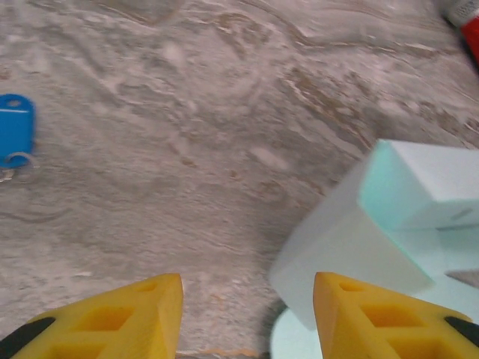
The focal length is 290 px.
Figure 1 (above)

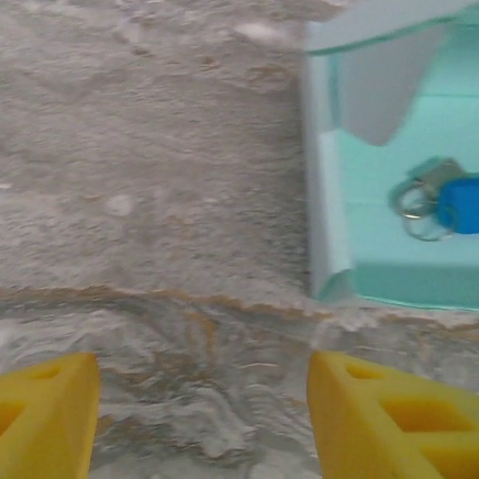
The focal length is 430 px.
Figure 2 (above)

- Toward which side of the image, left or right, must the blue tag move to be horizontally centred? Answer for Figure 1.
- right
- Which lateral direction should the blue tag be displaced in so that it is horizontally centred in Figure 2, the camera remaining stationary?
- left
